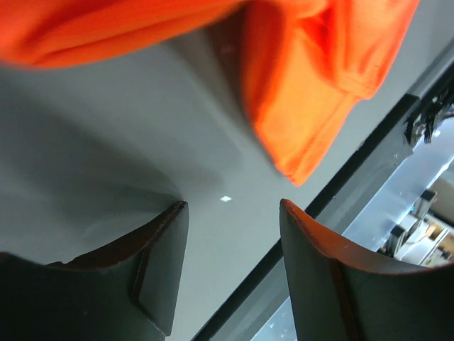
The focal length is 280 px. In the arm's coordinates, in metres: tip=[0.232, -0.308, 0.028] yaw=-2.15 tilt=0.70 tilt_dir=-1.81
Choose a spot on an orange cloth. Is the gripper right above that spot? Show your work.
Orange cloth: pixel (317, 56)
Going straight down, the gripper lands at: (214, 190)
Gap right in the image ≈ 0.064 m
Gap up in the image ≈ 0.065 m
Image right, in the arm's axes = (cos(yaw), sin(yaw)) = (cos(-2.15), sin(-2.15)) = (-0.547, -0.837)
Image up, in the arm's axes = (-sin(yaw), cos(yaw)) = (0.837, -0.547)
Move = gap right * image right + gap up * image up = 0.064 * (-0.547, -0.837) + 0.065 * (0.837, -0.547) = (0.019, -0.089) m
New position = tip + move = (0.232, -0.308) + (0.019, -0.089) = (0.251, -0.397) m
Distance to move = sqrt(0.019^2 + (-0.089)^2) = 0.091 m
Lined up (within 0.02 m)? 0.091 >= 0.02, so no
